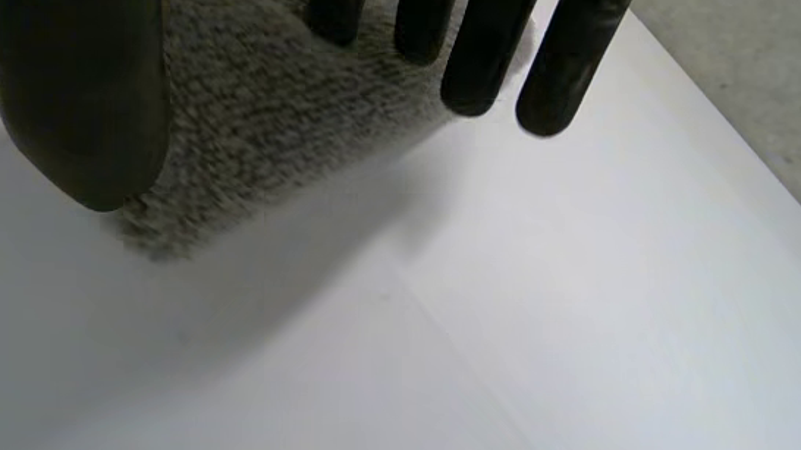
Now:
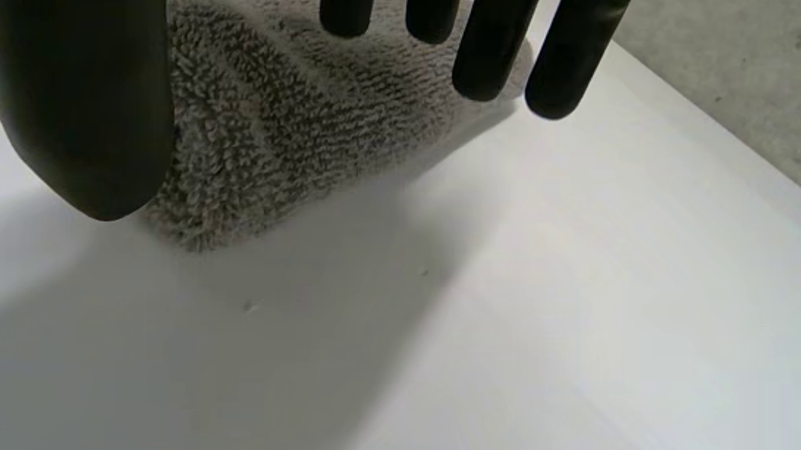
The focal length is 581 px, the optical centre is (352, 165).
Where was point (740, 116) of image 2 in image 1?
[741, 107]
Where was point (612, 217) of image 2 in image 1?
[590, 224]
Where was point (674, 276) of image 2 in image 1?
[640, 292]
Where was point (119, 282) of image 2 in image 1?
[38, 302]
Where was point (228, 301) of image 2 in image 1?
[160, 326]
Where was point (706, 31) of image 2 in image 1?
[727, 13]
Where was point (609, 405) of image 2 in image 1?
[548, 440]
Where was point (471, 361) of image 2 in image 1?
[415, 394]
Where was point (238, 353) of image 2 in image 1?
[163, 389]
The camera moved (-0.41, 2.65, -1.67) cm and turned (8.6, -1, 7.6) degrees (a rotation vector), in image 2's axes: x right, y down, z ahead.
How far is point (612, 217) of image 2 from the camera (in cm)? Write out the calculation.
Same point in image 1: (590, 224)
Lens distortion: small
Corrected for the turn = (590, 224) rotated by (-8.6, 1, -7.6) degrees = (619, 281)
Shift in y = 281 - 217 = 64 px
Pixels from centre = 281 - 165 = 116 px
Depth = (focal length * move down - pixels from centre * move ahead) / shift = (581 * 2.65 - 116 * (-1.67)) / 64 = (1539.65 - (-193.72)) / 64 = 1733.37 / 64 = 27.1 cm
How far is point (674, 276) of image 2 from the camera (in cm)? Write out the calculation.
Same point in image 1: (640, 292)
Lens distortion: small
Corrected for the turn = (640, 292) rotated by (-8.6, 1, -7.6) degrees = (686, 346)
Shift in y = 346 - 276 = 70 px
Pixels from centre = 346 - 165 = 181 px
Depth = (focal length * move down - pixels from centre * move ahead) / shift = (581 * 2.65 - 181 * (-1.67)) / 70 = (1539.65 - (-302.27)) / 70 = 1841.92 / 70 = 26.3 cm
